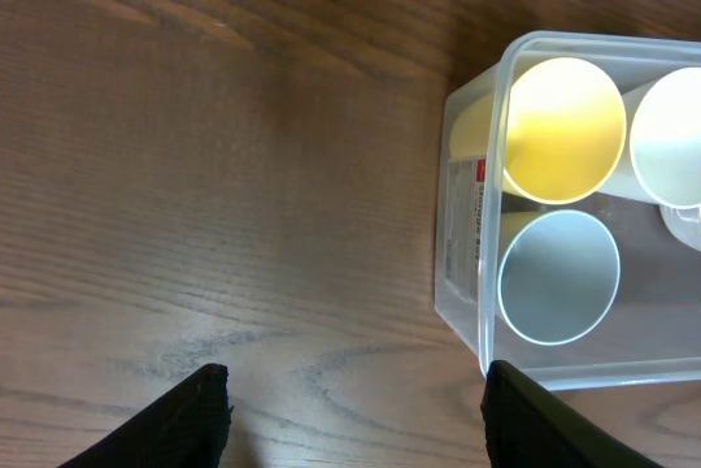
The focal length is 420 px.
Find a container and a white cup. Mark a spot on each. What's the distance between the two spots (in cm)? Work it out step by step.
Container: pixel (676, 332), depth ~ 36.7 cm
White cup: pixel (688, 124), depth ~ 24.2 cm
Gap across the image ~ 17.6 cm
Depth gap = 36.7 - 24.2 = 12.5 cm
Distance = sqrt(gap across the image**2 + depth gap**2) = sqrt(17.6**2 + 12.5**2) = 21.6 cm
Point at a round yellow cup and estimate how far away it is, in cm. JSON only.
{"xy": [567, 116], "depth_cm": 25.5}
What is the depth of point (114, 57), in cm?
25.5
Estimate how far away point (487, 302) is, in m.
0.21
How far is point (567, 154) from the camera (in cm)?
25.7
